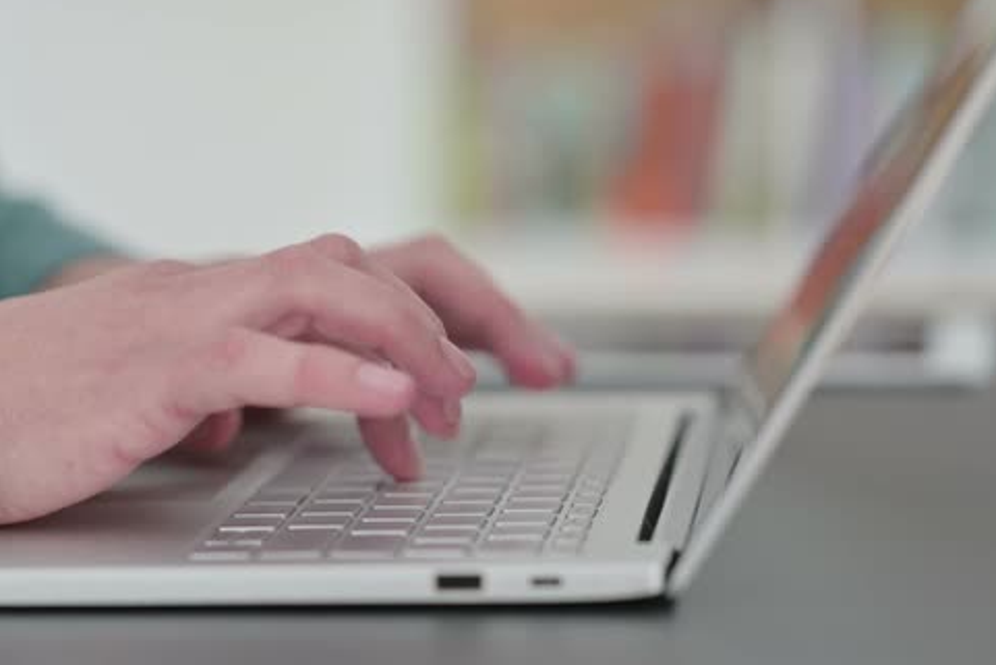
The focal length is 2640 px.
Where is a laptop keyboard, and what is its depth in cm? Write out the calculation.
Location: (440, 506)
Edge pixels: (191, 556), (613, 473)
Apparent span = √((613 - 191)² + (556 - 473)²) = 430 px
Physical span ≈ 11.5 cm
Distance = focal length × physical span / apparent span = 2640 × 11.5 / 430 = 70.6 cm
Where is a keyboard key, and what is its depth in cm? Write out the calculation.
Location: (303, 539)
Edge pixels: (266, 543), (340, 535)
Apparent span = √((340 - 266)² + (543 - 535)²) = 74 px
Physical span ≈ 1.9 cm
Distance = focal length × physical span / apparent span = 2640 × 1.9 / 74 = 67.8 cm
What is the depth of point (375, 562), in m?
0.638
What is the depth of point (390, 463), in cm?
74.6
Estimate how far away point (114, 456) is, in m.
0.677
